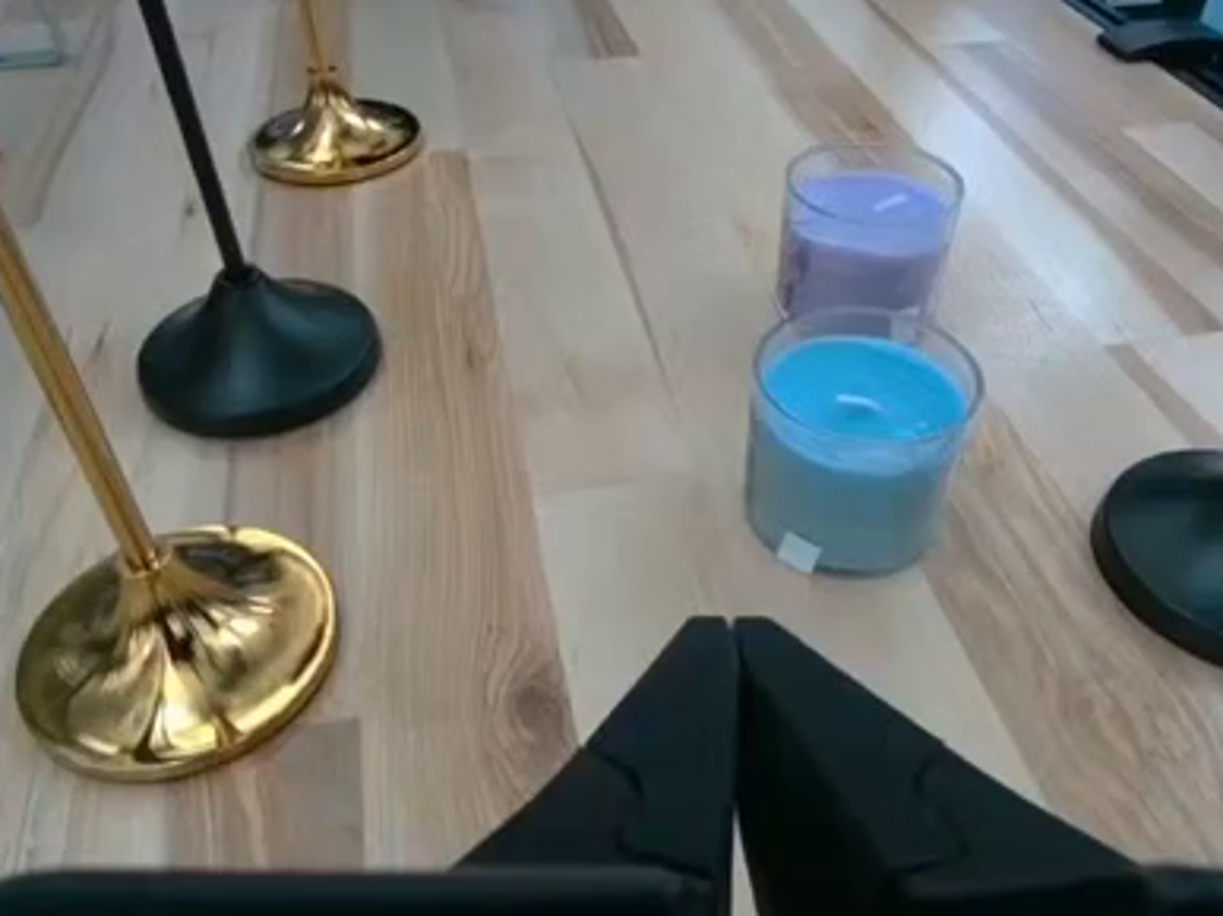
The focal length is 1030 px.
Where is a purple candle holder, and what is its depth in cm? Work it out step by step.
Pixel: (870, 197)
Endpoints: (785, 230), (952, 230)
Apparent span = 952 − 785 = 167 px
Physical span ≈ 4.8 cm
Distance = focal length × physical span ÷ apparent span = 1030 × 4.8 ÷ 167 = 29.6 cm
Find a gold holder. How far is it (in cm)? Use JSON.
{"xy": [175, 655], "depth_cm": 21.7}
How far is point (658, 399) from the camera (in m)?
0.298
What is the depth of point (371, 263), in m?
0.350
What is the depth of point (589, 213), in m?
0.376
